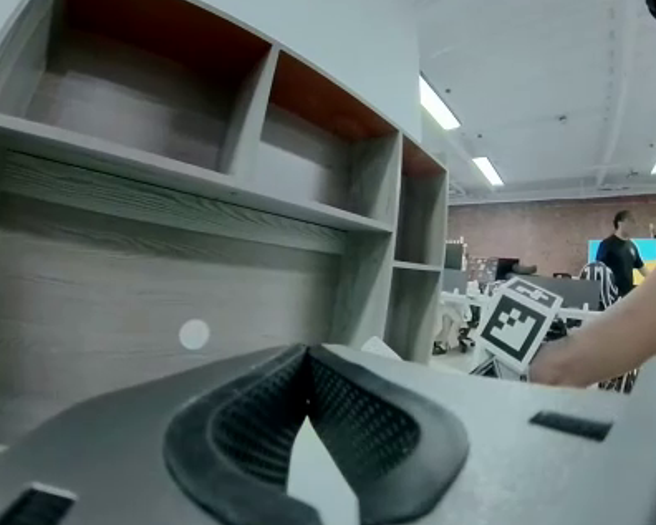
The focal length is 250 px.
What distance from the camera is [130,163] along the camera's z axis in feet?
0.626

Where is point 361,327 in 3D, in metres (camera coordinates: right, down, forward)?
(0.069, 0.132, 0.509)

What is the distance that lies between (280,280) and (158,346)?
0.239 metres

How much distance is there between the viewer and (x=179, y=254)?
33.7 centimetres

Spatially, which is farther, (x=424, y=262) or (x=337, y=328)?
(x=424, y=262)

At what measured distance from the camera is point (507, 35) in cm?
131.9

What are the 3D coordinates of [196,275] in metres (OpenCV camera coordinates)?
(-0.204, 0.025, 0.359)

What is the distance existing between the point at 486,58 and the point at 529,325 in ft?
8.797

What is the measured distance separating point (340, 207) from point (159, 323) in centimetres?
42.1

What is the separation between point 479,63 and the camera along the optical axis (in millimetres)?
1727

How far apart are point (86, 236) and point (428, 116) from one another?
3.477 meters

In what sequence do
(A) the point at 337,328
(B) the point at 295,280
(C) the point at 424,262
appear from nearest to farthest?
1. (B) the point at 295,280
2. (A) the point at 337,328
3. (C) the point at 424,262

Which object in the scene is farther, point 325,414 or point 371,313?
point 371,313

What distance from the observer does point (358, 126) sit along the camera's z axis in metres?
0.471

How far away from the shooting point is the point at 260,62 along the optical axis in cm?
27.6

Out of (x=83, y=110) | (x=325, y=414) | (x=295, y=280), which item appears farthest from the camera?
(x=295, y=280)

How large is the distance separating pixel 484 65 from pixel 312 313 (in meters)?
2.750

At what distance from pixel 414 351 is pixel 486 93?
9.602ft

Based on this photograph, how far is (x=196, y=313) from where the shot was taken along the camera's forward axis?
36.7 cm

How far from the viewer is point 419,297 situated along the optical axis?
0.684 meters

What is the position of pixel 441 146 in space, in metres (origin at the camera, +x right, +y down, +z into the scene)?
(1.815, -1.767, 3.495)

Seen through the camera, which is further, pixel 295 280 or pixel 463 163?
pixel 463 163

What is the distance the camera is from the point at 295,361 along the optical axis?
10.6cm
